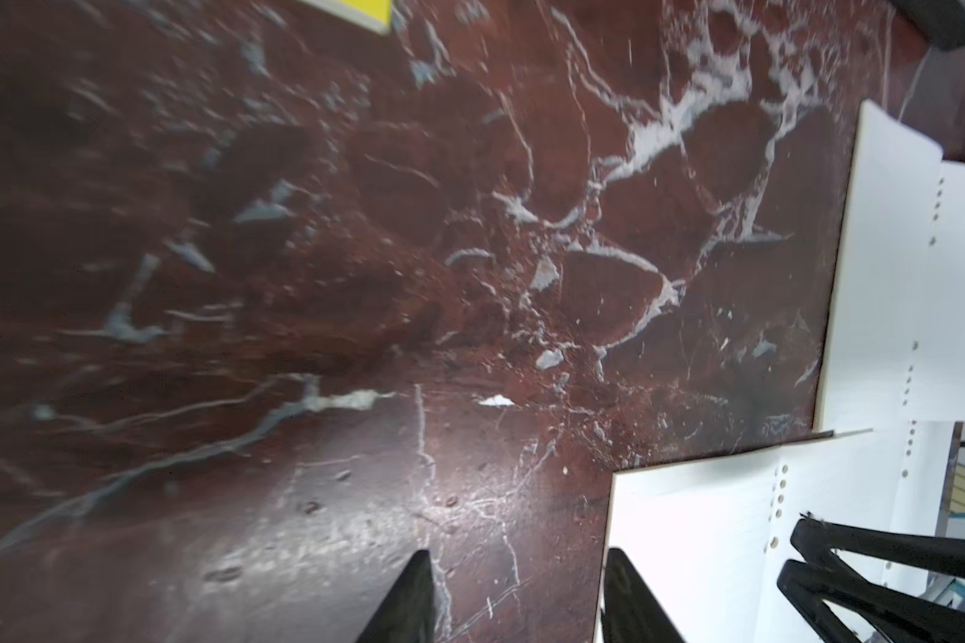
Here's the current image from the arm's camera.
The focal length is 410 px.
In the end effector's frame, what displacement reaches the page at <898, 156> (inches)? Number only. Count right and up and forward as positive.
(11.3, 2.4, 10.5)
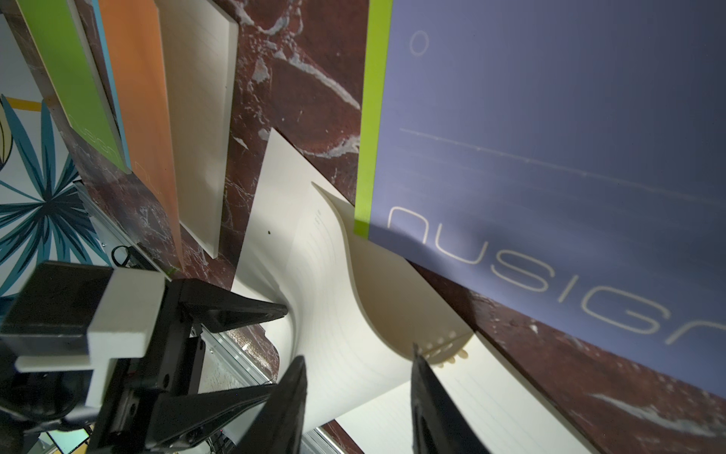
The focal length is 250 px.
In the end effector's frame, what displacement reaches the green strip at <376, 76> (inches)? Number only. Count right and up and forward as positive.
(0.3, 3.6, 2.1)
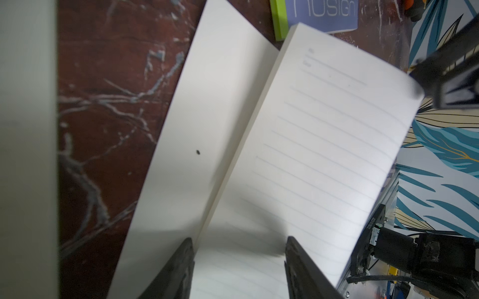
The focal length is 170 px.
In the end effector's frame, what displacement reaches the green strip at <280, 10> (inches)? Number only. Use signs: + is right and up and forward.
(1.1, 4.5, 3.1)
